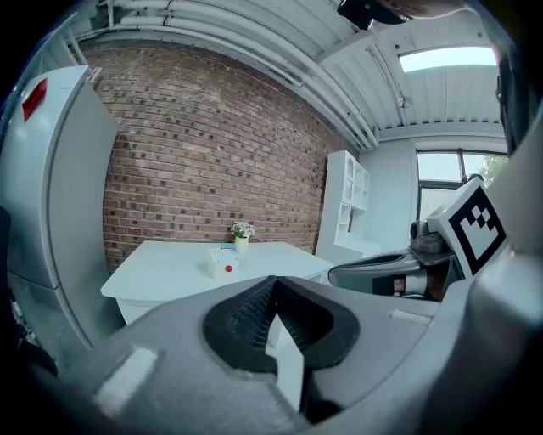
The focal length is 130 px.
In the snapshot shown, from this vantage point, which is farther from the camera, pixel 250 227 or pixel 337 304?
pixel 250 227

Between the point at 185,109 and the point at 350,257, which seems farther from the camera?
the point at 350,257

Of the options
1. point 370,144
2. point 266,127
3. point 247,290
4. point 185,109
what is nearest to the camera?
point 247,290

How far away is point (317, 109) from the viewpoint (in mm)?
1427

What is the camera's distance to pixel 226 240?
99.8 cm

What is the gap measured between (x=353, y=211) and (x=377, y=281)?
2373 millimetres

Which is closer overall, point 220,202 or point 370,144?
point 220,202

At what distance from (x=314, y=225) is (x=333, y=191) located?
0.485 metres

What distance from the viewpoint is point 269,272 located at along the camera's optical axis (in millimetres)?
637

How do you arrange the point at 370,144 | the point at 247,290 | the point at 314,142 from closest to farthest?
the point at 247,290 → the point at 314,142 → the point at 370,144

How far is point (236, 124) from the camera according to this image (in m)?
0.907

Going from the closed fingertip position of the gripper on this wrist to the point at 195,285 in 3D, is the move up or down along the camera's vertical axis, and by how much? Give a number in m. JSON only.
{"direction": "down", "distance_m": 0.215}

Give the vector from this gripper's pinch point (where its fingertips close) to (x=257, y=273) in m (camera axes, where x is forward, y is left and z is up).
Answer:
(0.492, 0.085, -0.237)

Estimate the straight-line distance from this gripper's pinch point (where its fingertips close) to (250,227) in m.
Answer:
0.873

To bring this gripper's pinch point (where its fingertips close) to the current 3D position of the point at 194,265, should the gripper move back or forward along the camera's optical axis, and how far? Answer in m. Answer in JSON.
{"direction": "forward", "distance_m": 0.443}

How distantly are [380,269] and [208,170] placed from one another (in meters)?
1.030

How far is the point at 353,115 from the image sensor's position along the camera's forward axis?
1.427 m

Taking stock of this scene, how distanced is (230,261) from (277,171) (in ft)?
3.119

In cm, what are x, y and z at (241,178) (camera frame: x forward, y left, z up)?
(100.7, 25.8, 30.2)

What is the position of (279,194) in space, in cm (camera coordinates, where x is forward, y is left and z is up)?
(124.1, -6.4, 21.2)

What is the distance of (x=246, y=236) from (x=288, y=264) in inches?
14.09

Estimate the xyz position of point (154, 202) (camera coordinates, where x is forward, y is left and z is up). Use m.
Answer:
(0.678, 0.792, 0.088)

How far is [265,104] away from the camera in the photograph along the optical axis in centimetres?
101.2

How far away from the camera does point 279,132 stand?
1.147 metres

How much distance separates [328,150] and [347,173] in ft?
1.590

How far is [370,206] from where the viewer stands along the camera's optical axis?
6.421ft

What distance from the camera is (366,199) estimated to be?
75.24 inches
